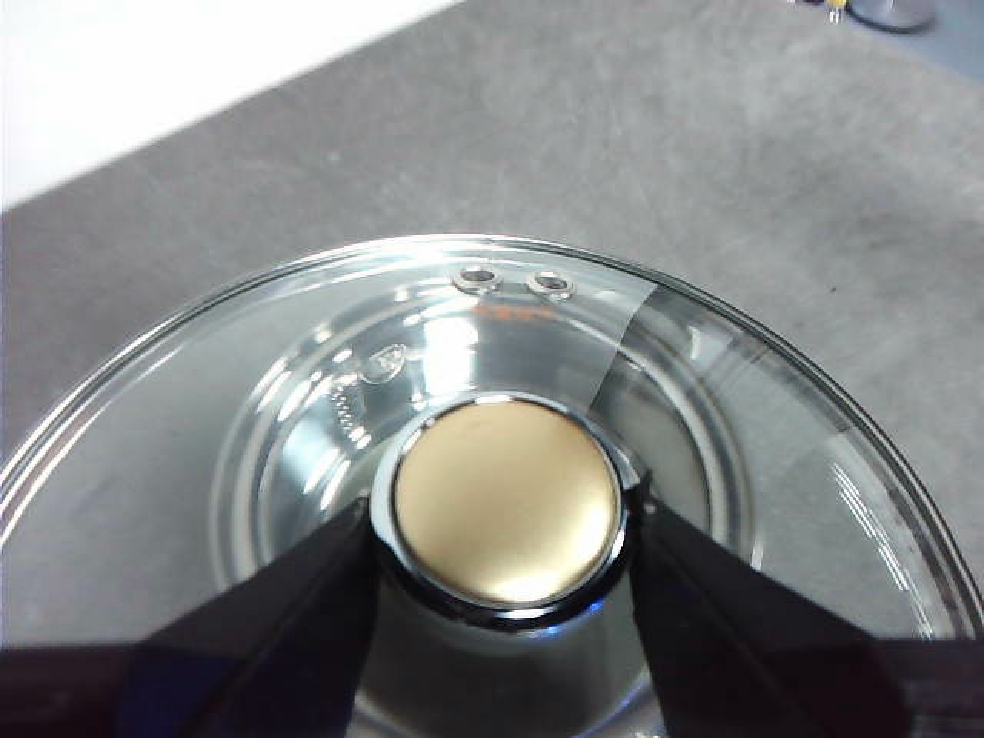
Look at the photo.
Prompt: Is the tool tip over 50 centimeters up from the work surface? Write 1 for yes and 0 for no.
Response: 0

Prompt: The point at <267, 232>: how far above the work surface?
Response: 0.0 centimeters

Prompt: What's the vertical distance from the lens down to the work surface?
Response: 41.7 centimeters

